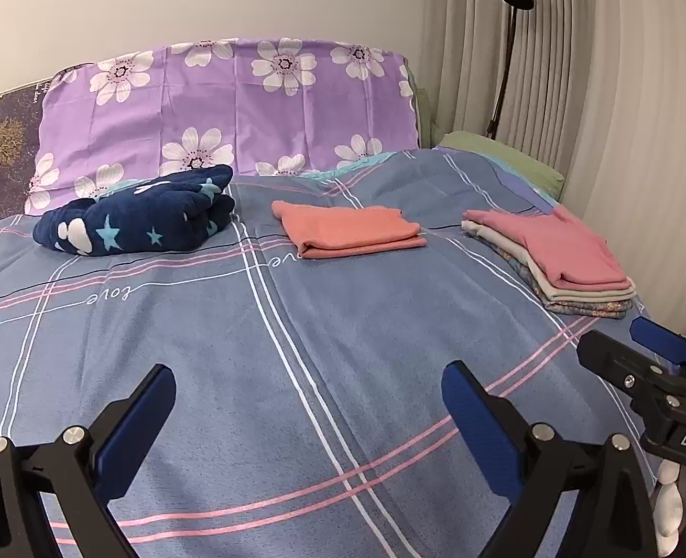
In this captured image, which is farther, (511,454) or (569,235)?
(569,235)

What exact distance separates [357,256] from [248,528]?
35.4cm

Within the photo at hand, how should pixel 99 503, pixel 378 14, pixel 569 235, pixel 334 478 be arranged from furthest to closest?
pixel 378 14
pixel 569 235
pixel 334 478
pixel 99 503

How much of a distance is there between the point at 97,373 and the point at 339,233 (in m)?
0.36

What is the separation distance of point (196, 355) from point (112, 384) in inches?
3.53

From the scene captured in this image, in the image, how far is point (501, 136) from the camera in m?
1.12

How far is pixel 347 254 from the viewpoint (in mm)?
438

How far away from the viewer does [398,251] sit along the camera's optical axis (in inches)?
17.97

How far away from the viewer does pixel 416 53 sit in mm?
1324

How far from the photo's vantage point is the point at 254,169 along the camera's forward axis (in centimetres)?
94.5

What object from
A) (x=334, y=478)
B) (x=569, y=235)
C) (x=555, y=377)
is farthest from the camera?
(x=569, y=235)

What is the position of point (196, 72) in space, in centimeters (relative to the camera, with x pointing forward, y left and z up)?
(84.1, 47.7, 70.1)

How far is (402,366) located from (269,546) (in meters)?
0.20

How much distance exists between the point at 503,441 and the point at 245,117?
1108mm

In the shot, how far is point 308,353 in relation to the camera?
30.5 cm

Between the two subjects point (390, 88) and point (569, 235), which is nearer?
point (569, 235)

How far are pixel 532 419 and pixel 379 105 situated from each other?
47.24 inches

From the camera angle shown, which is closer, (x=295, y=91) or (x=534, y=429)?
(x=534, y=429)

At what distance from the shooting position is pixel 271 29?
978mm

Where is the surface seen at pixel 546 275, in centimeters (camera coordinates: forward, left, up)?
(36.0, -26.6, 0.3)

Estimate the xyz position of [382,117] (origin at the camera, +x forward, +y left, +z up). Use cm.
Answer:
(114.7, -16.7, 62.7)

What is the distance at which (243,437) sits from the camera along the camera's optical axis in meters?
0.22

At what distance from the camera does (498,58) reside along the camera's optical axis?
1.00m
